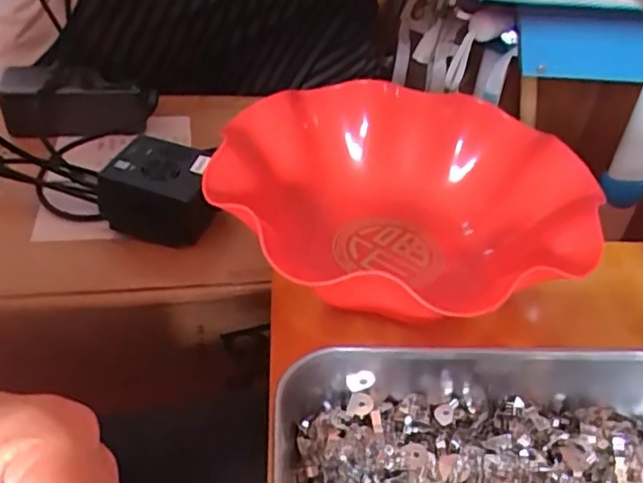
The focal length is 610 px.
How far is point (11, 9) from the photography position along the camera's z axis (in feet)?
2.026

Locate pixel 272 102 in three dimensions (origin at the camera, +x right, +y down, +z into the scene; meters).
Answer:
(-0.034, -0.096, 0.421)

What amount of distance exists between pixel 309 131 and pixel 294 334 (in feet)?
0.611

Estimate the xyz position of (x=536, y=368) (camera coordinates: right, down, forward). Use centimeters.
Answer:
(10.2, 6.0, 28.6)

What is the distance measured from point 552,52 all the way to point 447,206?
0.940 feet

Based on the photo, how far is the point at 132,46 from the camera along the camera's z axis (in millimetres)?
720

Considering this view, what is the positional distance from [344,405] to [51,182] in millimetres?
349

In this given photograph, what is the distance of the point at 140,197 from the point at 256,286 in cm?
11.6

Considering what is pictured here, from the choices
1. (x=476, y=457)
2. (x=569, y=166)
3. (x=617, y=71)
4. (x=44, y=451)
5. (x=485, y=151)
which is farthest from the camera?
(x=617, y=71)

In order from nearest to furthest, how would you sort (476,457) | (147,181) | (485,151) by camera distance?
(476,457), (485,151), (147,181)

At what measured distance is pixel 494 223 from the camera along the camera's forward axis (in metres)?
0.402

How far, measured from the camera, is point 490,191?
408mm

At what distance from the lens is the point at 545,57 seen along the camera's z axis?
0.619 meters

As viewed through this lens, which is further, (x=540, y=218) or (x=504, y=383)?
(x=540, y=218)

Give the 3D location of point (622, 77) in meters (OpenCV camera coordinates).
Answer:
(0.321, -0.176, 0.646)

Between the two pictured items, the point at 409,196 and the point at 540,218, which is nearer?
the point at 540,218

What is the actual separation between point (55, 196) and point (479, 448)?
0.405 meters

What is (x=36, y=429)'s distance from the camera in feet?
0.503

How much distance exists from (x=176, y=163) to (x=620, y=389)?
1.184 ft

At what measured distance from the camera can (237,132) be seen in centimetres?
39.8

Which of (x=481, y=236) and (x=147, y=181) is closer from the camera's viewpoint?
(x=481, y=236)

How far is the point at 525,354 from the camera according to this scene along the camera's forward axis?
0.282m

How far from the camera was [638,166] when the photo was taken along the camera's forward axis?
0.721 metres
